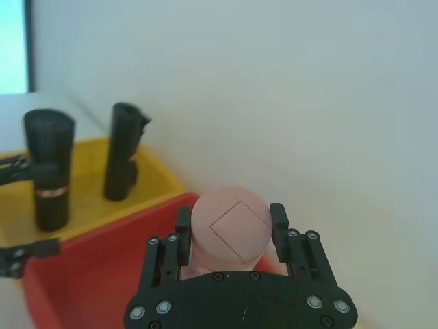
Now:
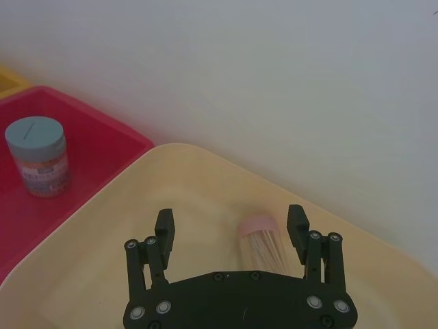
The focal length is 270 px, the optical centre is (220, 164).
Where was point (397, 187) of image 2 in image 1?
out of view
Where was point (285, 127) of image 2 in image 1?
[411, 301]
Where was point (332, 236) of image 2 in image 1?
on the gripper
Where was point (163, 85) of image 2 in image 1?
[293, 222]
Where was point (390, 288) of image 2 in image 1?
out of view
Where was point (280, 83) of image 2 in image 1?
[414, 262]
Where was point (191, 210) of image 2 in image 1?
out of view
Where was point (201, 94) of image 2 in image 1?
[328, 241]
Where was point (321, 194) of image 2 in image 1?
out of view
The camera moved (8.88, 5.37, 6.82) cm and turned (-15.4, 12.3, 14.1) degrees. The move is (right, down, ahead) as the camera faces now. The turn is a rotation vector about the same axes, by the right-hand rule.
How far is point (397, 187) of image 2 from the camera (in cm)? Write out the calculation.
Match in image 1: out of view, so can't triangulate
Depth by eye ~ 26.7 cm
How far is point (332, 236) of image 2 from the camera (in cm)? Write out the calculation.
Match in image 1: it moves with the camera, so can't triangulate
Depth by eye ~ 14.9 cm
